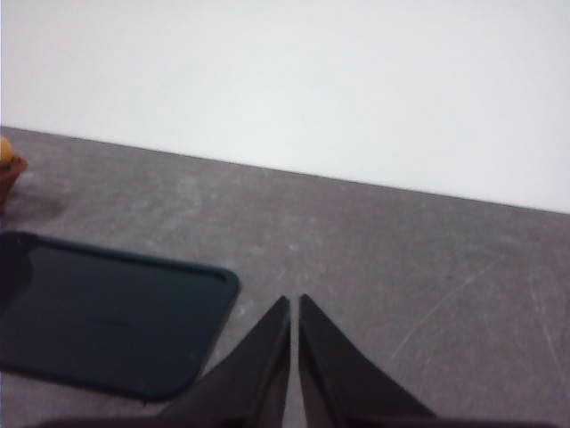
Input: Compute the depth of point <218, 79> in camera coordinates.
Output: 69.1 cm
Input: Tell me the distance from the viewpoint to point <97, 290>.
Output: 37.4 cm
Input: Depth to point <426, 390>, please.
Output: 31.6 cm
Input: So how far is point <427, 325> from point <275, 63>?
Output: 47.8 cm
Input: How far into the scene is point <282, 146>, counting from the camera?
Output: 72.2 cm
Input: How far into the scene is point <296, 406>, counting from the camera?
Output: 29.0 cm
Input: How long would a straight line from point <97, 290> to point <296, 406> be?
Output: 21.3 cm
